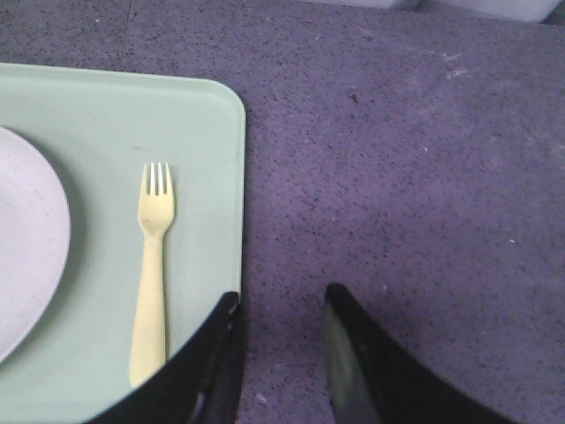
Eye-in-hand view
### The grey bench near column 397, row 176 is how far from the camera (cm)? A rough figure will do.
About 37 centimeters

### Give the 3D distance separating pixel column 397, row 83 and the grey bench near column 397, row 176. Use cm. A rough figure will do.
About 10 centimeters

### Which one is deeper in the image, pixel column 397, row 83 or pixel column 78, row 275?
Pixel column 397, row 83

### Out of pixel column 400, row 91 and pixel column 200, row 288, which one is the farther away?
Pixel column 400, row 91

